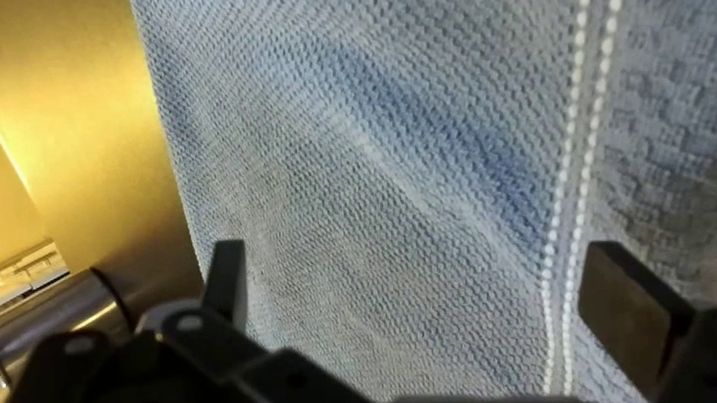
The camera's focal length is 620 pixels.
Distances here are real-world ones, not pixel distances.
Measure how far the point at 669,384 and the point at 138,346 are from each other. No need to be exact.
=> 9 cm.
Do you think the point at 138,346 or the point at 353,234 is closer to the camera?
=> The point at 138,346.
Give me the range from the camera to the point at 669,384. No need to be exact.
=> 10 cm.
